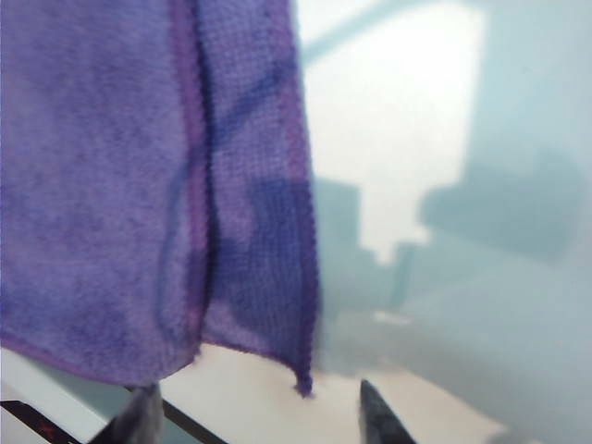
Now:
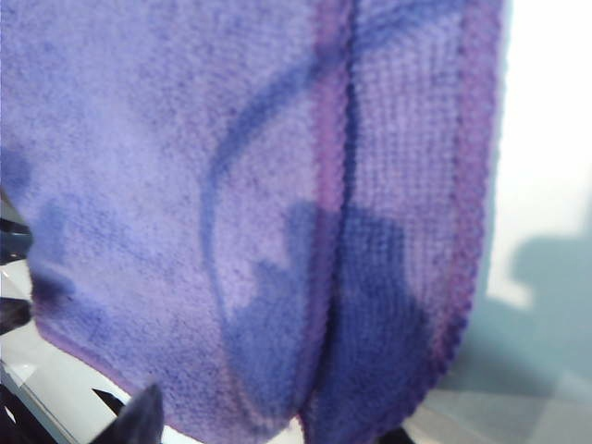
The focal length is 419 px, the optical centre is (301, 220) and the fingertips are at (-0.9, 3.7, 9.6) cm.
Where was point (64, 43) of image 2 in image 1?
out of view
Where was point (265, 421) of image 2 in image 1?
[167, 344]
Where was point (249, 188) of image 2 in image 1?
[133, 137]
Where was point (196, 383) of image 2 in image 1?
[102, 331]
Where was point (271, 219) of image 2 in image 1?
[154, 162]
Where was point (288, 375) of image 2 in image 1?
[181, 296]
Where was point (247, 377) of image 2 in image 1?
[147, 310]
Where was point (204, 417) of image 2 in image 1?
[112, 357]
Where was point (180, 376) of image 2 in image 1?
[87, 328]
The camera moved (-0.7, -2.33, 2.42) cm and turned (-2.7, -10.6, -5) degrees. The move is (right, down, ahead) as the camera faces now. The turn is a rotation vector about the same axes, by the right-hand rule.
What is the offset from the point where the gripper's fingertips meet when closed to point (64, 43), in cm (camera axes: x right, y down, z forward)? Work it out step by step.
In image 1: out of view, so can't triangulate
Estimated depth: about 10.0 cm
Right of the camera = (x - centre x) * depth / focal length = (64 - 301) * 10.0 / 419 = -5.7 cm
Down from the camera = (y - centre y) * depth / focal length = (43 - 220) * 10.0 / 419 = -4.2 cm
From the fingertips = (right, down, depth) - fingertips = (-5.7, -4.2, 10.0) - (-0.9, 3.7, 9.6) = (-4.8, -7.9, 0.4) cm
Between the fingers? no
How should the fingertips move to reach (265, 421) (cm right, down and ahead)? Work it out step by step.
In image 1: (167, 344)
Lens distortion: small
With the camera's turn undone = (167, 344) rotated by (2.7, 10.6, 5) degrees = (241, 310)
Disparity in y = 310 - 421 = -111 px
Pixels from centre = 310 - 220 = 90 px
Depth = (focal length * move down - pixels from centre * move ahead) / disparity = (419 * (-2.33) - 90 * 2.42) / (-111) = (-976.27 - 217.8) / (-111) = -1194.07 / (-111) = 10.8 cm
Right of the camera = (x - centre x) * depth / focal length = (265 - 301) * 10.8 / 419 = -0.9 cm
Down from the camera = (y - centre y) * depth / focal length = (421 - 220) * 10.8 / 419 = 5.2 cm
From the fingertips = (right, down, depth) - fingertips = (-0.9, 5.2, 10.8) - (-0.9, 3.7, 9.6) = (0.0, 1.5, 1.2) cm
Between the fingers? maybe
